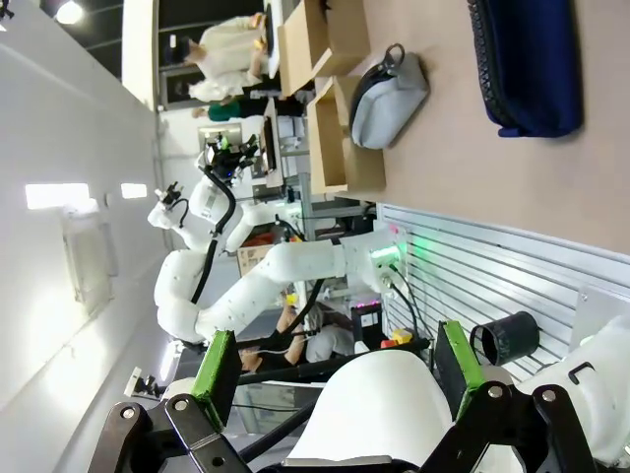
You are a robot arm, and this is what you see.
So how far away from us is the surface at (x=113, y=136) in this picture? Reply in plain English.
Relative to the camera, the surface at (x=113, y=136) sits at a depth of 360 cm.
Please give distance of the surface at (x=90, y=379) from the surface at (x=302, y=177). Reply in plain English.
Going straight from the surface at (x=90, y=379) to the surface at (x=302, y=177) covers 224 cm.
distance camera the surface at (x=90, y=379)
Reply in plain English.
The range from the camera to the surface at (x=90, y=379) is 222 cm.
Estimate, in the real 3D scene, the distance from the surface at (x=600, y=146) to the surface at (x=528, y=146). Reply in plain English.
The surface at (x=600, y=146) and the surface at (x=528, y=146) sit about 10 cm from each other.
